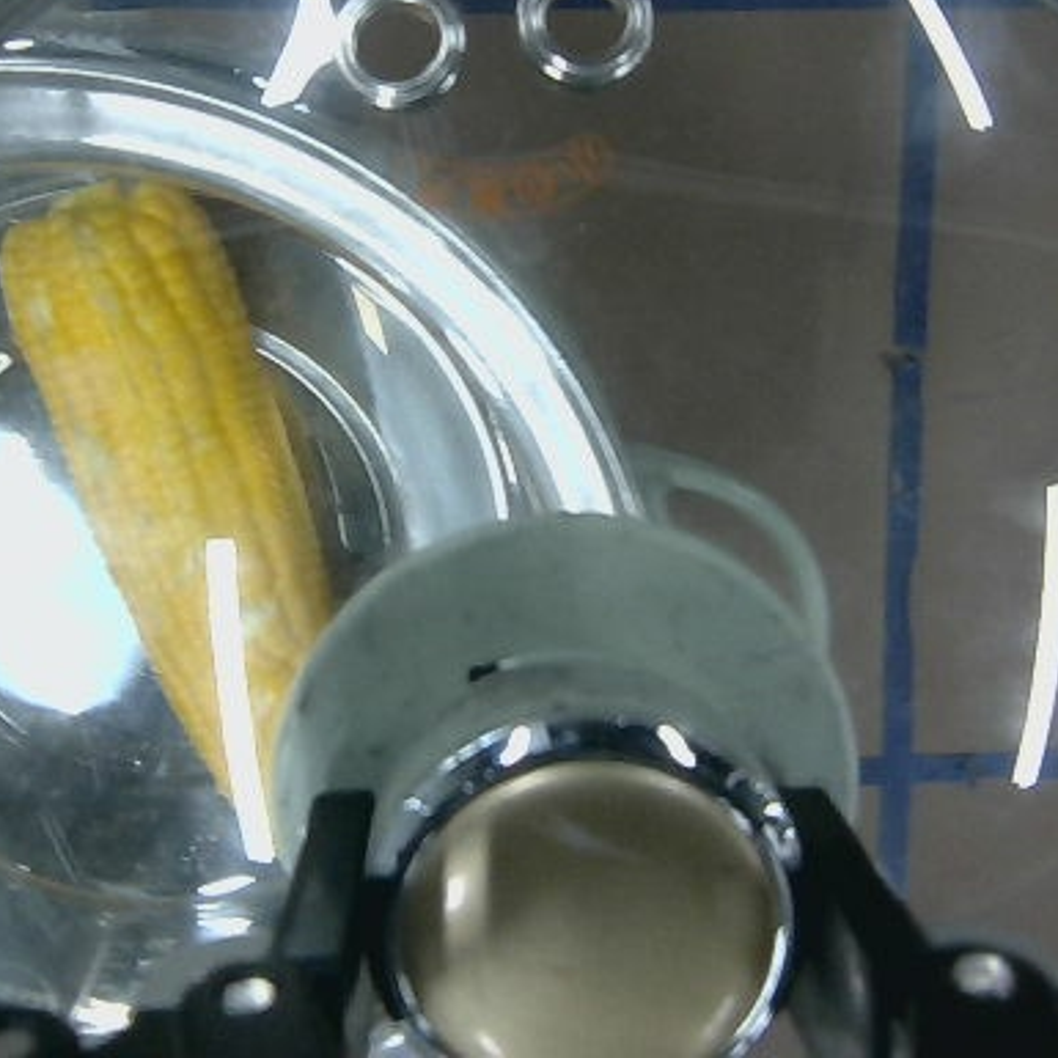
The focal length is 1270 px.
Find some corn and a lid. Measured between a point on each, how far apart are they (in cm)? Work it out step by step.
Corn: at (130, 328), depth ≈ 27.6 cm
Lid: at (608, 116), depth ≈ 36.6 cm
Offset in the image plane ≈ 13.0 cm
Depth offset = 36.6 − 27.6 = 9.0 cm
Straight-line distance = √(offset in the image plane² + depth offset²) = √(13.0² + 9.0²) = 15.8 cm
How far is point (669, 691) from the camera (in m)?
0.138
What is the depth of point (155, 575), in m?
0.293
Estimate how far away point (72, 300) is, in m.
0.270
